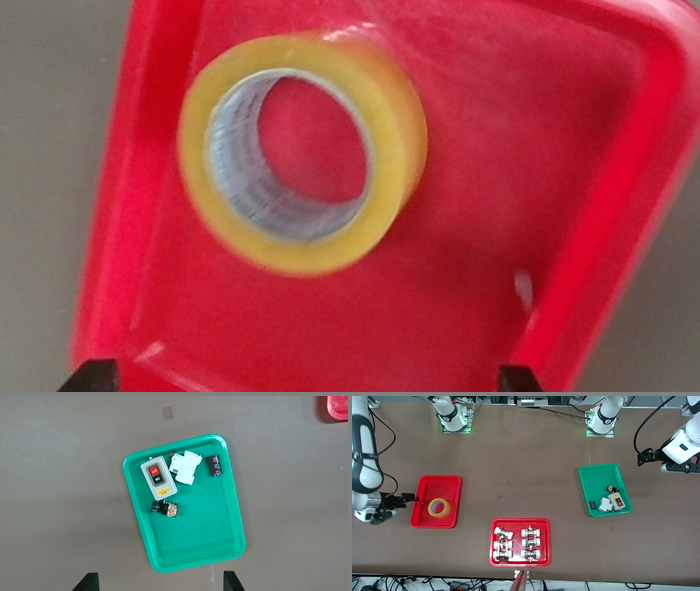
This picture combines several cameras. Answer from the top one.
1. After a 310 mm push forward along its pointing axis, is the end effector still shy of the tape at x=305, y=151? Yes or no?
no
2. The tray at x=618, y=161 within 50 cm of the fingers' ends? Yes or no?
yes
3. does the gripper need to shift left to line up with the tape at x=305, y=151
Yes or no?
yes
